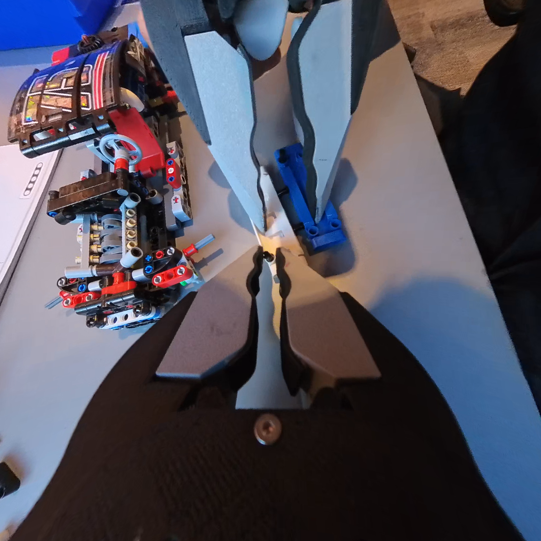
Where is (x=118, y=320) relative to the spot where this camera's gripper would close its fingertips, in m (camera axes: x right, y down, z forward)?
(-0.100, 0.048, -0.003)

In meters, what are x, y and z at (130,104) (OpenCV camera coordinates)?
(-0.096, -0.114, 0.155)

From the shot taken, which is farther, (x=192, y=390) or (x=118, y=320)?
(x=118, y=320)

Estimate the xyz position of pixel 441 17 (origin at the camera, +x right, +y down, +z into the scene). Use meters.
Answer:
(0.829, -1.224, 1.097)

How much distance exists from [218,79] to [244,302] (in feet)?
0.330

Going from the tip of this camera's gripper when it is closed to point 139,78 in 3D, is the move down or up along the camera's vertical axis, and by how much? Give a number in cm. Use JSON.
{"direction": "up", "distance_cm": 12.3}

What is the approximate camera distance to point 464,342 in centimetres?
13.2

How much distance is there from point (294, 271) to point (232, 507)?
8.0 centimetres

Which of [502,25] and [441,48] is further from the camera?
[441,48]

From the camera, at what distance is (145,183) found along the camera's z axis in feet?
0.582

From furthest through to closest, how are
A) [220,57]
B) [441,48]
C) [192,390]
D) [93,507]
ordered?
1. [441,48]
2. [220,57]
3. [192,390]
4. [93,507]

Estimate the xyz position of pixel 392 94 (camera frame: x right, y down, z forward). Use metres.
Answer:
(0.102, -0.147, 0.190)

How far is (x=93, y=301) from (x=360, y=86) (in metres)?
0.188

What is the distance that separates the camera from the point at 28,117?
14.2 centimetres

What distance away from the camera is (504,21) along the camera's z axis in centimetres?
23.7

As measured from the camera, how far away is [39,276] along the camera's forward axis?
195mm

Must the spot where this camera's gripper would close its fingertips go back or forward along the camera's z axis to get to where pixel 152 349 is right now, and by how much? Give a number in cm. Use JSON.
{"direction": "back", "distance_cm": 8.1}

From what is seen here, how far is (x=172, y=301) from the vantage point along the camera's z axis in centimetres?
16.0

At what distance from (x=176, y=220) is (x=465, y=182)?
0.218 m

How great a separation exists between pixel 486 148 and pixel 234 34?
0.179m

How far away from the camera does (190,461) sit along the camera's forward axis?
45mm

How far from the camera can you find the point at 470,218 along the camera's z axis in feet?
0.517

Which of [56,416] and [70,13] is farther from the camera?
[70,13]

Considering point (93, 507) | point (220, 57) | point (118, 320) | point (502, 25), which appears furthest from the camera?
point (502, 25)

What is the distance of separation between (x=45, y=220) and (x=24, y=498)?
211 millimetres

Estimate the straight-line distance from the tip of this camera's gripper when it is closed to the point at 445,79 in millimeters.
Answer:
1399

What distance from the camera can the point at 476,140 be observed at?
0.165 m
